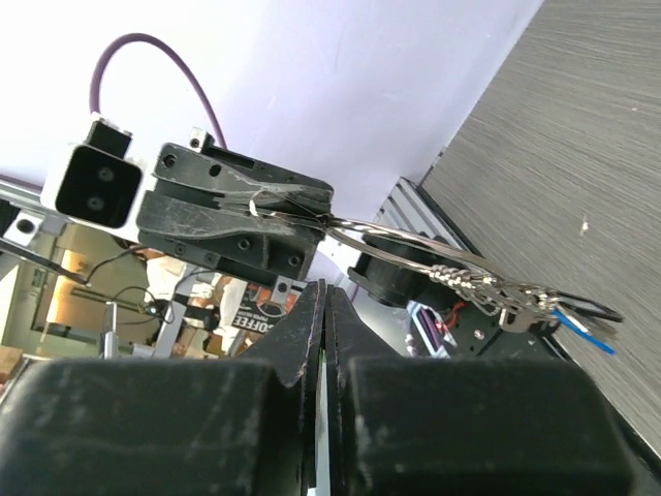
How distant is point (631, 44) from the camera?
0.428 meters

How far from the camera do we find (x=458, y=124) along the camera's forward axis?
74.3 centimetres

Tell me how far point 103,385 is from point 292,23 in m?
0.683

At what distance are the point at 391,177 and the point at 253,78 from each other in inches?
12.16

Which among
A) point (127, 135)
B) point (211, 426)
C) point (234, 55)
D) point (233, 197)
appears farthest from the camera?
point (234, 55)

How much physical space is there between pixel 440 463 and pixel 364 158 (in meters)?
0.747

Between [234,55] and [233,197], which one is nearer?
[233,197]

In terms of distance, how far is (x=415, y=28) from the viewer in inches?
25.30

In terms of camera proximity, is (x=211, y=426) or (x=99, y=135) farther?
(x=99, y=135)

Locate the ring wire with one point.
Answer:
(446, 274)

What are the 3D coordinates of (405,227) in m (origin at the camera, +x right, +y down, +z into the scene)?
(0.127, -0.034, 0.705)

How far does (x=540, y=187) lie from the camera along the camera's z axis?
47.1cm

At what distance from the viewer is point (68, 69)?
0.605m

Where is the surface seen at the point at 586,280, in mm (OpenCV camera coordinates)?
(243, 31, 383)

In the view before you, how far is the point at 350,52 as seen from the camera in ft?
2.131

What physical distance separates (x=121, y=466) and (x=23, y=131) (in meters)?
0.803

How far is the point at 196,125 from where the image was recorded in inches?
26.67

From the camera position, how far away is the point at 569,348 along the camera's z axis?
374 millimetres
